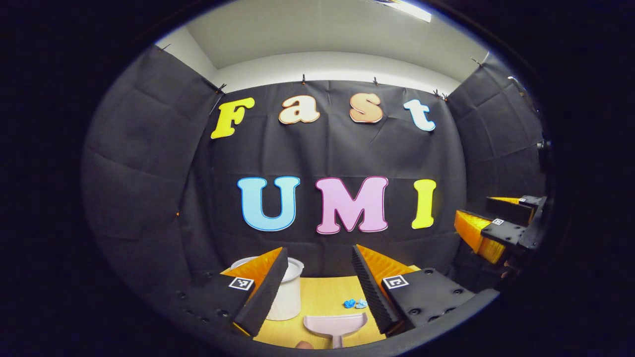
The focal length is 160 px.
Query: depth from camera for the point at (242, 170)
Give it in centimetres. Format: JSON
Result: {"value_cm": 67.7}
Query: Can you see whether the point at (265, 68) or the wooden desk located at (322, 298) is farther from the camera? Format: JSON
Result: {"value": "point at (265, 68)"}
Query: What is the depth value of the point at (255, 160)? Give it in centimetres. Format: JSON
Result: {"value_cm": 68.4}
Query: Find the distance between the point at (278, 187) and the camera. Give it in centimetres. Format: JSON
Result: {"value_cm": 66.8}
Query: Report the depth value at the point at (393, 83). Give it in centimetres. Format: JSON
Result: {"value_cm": 77.5}
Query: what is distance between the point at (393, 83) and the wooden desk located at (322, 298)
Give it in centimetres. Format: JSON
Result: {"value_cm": 140.4}
